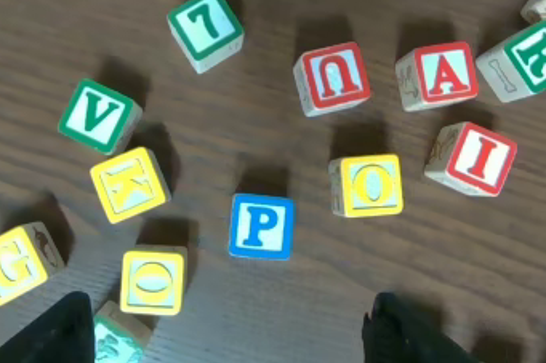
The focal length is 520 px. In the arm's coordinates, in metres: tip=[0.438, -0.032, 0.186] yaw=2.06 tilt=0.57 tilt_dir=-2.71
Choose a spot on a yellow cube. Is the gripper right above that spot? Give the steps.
Yellow cube: at (132, 187)
Going straight down, the gripper lands at: (211, 241)
Error right in the picture ≈ -0.040 m
Error up in the picture ≈ 0.028 m
Picture right, in the arm's axes = (cos(yaw), sin(yaw)) = (cos(2.06), sin(2.06)) = (-0.470, 0.883)
Picture up, in the arm's axes = (-sin(yaw), cos(yaw)) = (-0.883, -0.470)
Move = error right · picture right + error up · picture up = -0.040 · (-0.470, 0.883) + 0.028 · (-0.883, -0.470) = (-0.006, -0.048) m
New position = tip + move = (0.438, -0.032) + (-0.006, -0.048) = (0.432, -0.080) m
Distance to move = √((-0.006)² + (-0.048)²) = 0.048 m
Lined up (within 0.02 m)? 0.048 ≥ 0.02, so no
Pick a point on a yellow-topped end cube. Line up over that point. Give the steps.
Yellow-topped end cube: at (152, 264)
Going straight down, the gripper lands at: (211, 241)
Error right in the picture ≈ -0.029 m
Error up in the picture ≈ -0.010 m
Picture right, in the arm's axes = (cos(yaw), sin(yaw)) = (cos(2.06), sin(2.06)) = (-0.470, 0.883)
Picture up, in the arm's axes = (-sin(yaw), cos(yaw)) = (-0.883, -0.470)
Move = error right · picture right + error up · picture up = -0.029 · (-0.470, 0.883) + (-0.010) · (-0.883, -0.470) = (0.022, -0.021) m
New position = tip + move = (0.438, -0.032) + (0.022, -0.021) = (0.460, -0.053) m
Distance to move = √(0.022² + (-0.021)²) = 0.030 m
Lined up before moving (within 0.02 m)? 0.030 ≥ 0.02, so no
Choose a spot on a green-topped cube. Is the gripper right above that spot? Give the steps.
Green-topped cube: at (207, 27)
Going straight down, the gripper lands at: (211, 241)
Error right in the picture ≈ -0.003 m
Error up in the picture ≈ 0.109 m
Picture right, in the arm's axes = (cos(yaw), sin(yaw)) = (cos(2.06), sin(2.06)) = (-0.470, 0.883)
Picture up, in the arm's axes = (-sin(yaw), cos(yaw)) = (-0.883, -0.470)
Move = error right · picture right + error up · picture up = -0.003 · (-0.470, 0.883) + 0.109 · (-0.883, -0.470) = (-0.095, -0.054) m
New position = tip + move = (0.438, -0.032) + (-0.095, -0.054) = (0.343, -0.086) m
Distance to move = √((-0.095)² + (-0.054)²) = 0.109 m
Lined up (within 0.02 m)? 0.109 ≥ 0.02, so no
